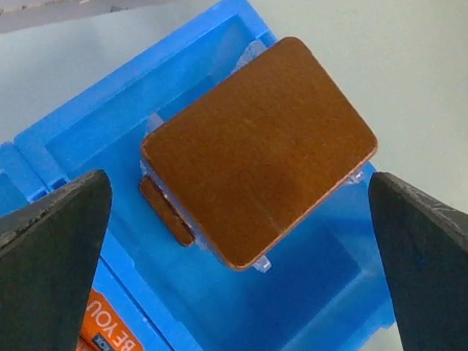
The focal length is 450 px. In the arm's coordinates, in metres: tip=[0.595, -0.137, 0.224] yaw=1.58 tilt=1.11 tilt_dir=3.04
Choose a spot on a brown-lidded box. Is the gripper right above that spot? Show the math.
Brown-lidded box: at (258, 150)
Spot straight below the gripper: (229, 188)
Gap right in the picture ≈ 0.011 m
Gap up in the picture ≈ 0.015 m
Picture right, in the arm's axes = (cos(yaw), sin(yaw)) = (cos(1.58), sin(1.58)) = (-0.009, 1.000)
Picture up, in the arm's axes = (-sin(yaw), cos(yaw)) = (-1.000, -0.009)
Move = gap right × picture right + gap up × picture up = 0.011 × (-0.009, 1.000) + 0.015 × (-1.000, -0.009) = (-0.015, 0.011) m
Target = tip + move = (0.595, -0.137) + (-0.015, 0.011) = (0.580, -0.126) m
Distance to move = √((-0.015)² + 0.011²) = 0.019 m
Lined up (within 0.02 m)? 0.019 < 0.02, so yes
